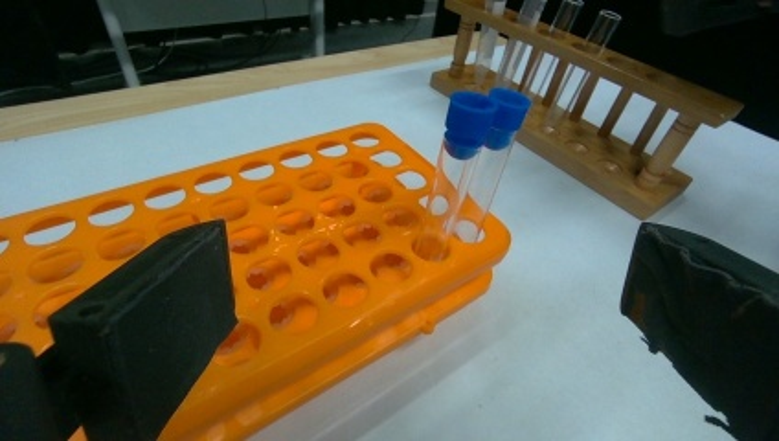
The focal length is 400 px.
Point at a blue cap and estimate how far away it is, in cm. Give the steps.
Location: (471, 111)
Opposite edges: (461, 159), (476, 93)
Span in the image = √((476 - 461)² + (159 - 93)²) = 68 px
True span ≈ 2.3 cm
Distance from the camera = focal length · true span / span in the image = 400 · 2.3 / 68 = 13.5 cm
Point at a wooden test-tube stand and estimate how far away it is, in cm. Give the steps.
Location: (634, 177)
Opposite edges: (550, 160), (593, 54)
Span in the image = √((593 - 550)² + (160 - 54)²) = 114 px
True span ≈ 8.4 cm
Distance from the camera = focal length · true span / span in the image = 400 · 8.4 / 114 = 29.5 cm
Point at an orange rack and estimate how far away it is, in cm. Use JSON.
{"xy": [315, 197], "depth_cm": 19.7}
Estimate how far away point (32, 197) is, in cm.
24.4
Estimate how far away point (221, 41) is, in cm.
193.2
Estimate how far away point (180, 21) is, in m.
1.447
